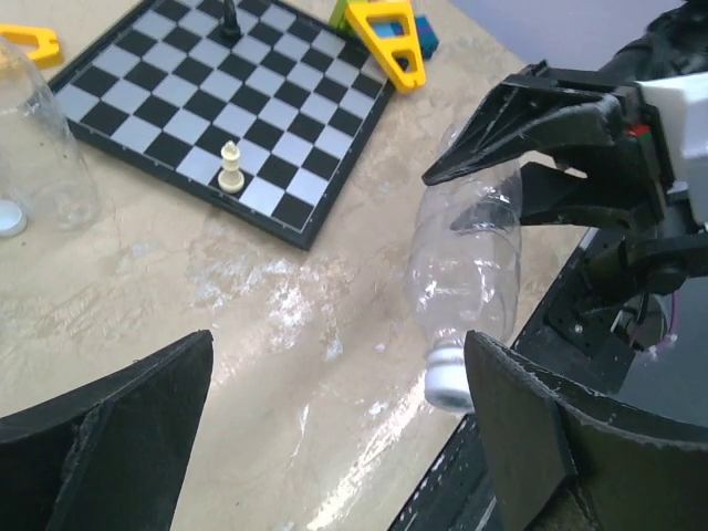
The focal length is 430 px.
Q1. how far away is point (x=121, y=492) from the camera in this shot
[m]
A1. About 0.090 m.

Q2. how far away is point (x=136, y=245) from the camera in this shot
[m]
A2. About 0.415 m.

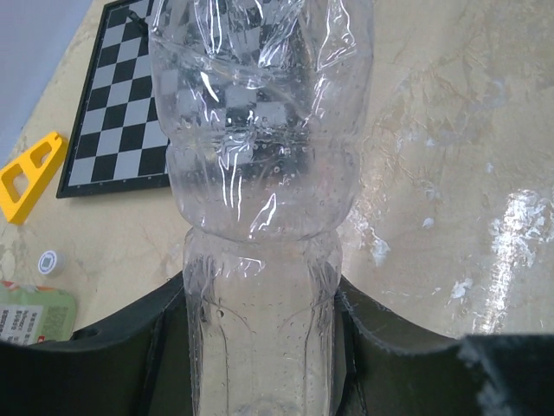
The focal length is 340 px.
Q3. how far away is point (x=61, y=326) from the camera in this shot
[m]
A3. About 0.357 m.

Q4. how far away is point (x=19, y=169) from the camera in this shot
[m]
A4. About 0.479 m.

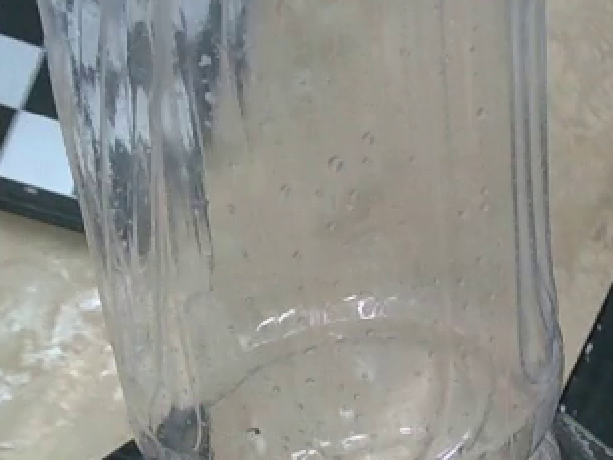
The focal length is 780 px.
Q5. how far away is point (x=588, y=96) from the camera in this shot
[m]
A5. About 0.513 m.

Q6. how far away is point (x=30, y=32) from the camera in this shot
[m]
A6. About 0.420 m.

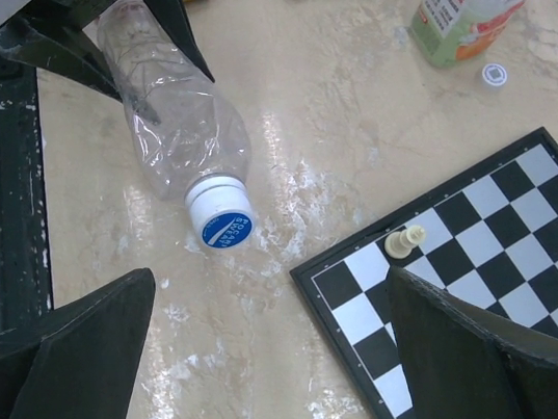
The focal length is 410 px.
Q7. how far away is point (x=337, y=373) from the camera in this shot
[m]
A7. About 0.377 m.

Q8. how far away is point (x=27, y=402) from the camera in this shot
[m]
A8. About 0.071 m.

